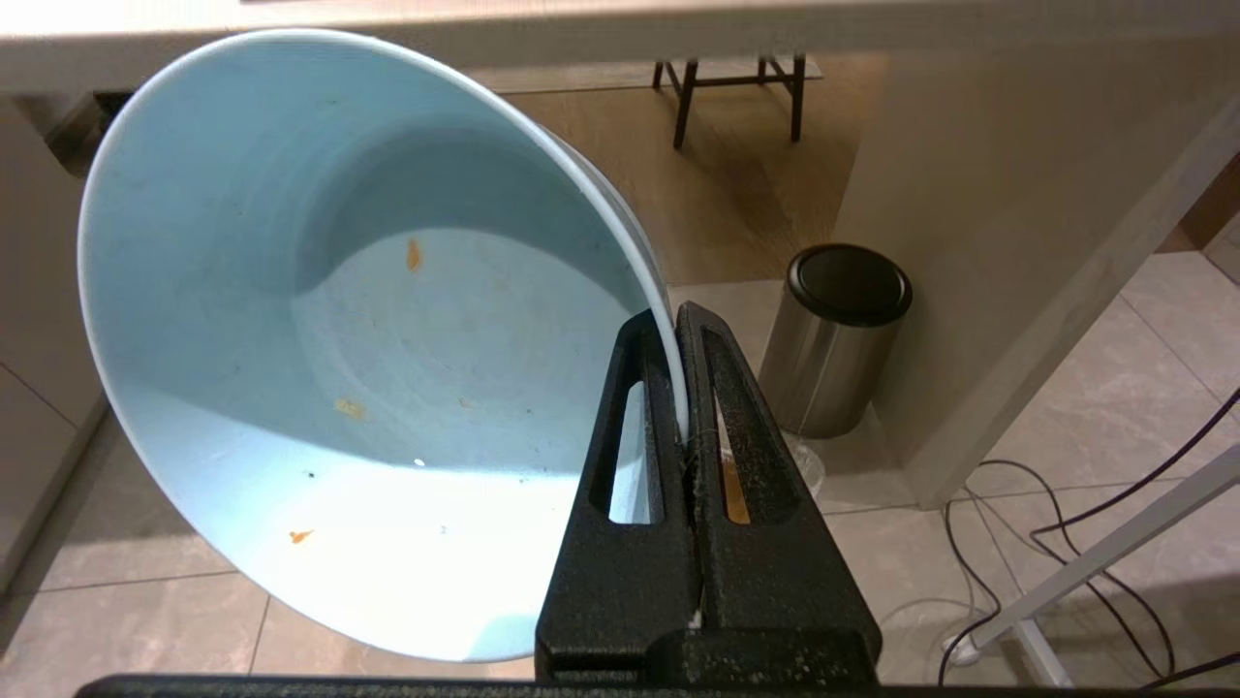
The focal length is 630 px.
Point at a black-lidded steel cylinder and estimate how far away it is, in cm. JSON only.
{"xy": [846, 301], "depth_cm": 101.5}
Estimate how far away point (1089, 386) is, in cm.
128.4
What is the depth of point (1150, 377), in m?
1.303
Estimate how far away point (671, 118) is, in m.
2.076
